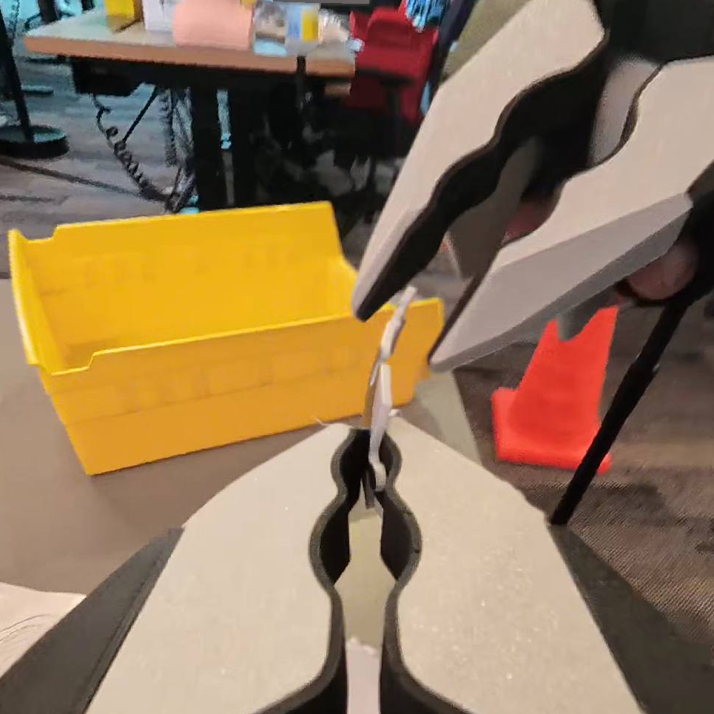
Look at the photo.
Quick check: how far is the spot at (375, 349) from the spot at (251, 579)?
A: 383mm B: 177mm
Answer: A: 383mm
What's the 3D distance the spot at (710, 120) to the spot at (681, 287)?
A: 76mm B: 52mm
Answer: B: 52mm
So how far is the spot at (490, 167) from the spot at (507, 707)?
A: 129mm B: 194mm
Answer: A: 129mm
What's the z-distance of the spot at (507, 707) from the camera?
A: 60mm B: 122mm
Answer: A: 60mm
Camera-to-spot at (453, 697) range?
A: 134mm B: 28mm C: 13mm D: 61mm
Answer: D: 61mm
